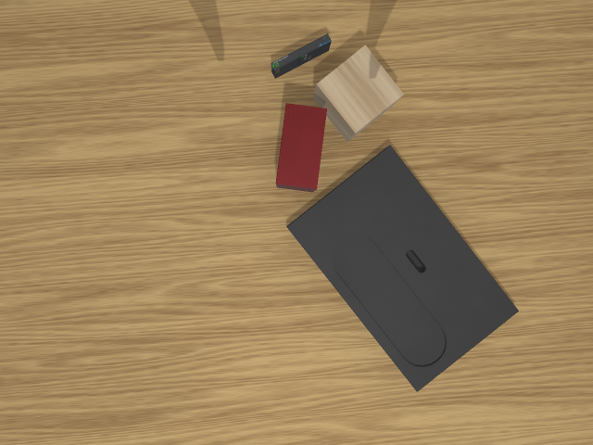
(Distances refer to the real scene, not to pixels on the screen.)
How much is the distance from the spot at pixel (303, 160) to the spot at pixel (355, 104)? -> 5.9 cm
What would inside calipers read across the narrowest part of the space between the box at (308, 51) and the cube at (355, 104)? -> 2.3 cm
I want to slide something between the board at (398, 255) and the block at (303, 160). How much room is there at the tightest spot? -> 0.9 cm
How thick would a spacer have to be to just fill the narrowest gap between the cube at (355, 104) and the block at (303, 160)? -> 0.6 cm
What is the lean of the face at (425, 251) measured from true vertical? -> 90 degrees
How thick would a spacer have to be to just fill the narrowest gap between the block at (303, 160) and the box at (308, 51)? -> 3.4 cm
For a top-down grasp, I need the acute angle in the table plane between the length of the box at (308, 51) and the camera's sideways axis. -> 28 degrees
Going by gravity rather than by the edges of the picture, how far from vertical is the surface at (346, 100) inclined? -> 90 degrees
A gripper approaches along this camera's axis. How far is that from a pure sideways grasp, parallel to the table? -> 88 degrees
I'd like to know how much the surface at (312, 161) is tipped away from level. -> 0 degrees
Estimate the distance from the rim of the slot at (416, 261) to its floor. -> 1.2 cm
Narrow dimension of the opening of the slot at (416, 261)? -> 0.8 cm
